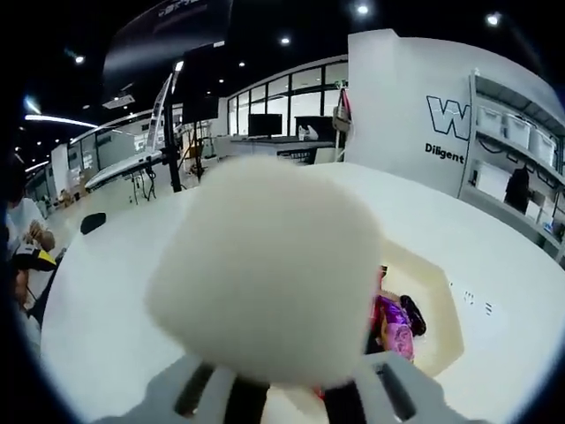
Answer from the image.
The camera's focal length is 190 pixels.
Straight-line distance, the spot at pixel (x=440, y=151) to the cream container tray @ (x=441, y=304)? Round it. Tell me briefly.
2.3 m or so.
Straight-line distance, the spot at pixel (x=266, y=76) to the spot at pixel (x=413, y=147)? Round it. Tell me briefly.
4.0 m or so.
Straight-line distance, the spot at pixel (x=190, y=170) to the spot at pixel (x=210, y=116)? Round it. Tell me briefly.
2.0 m or so.
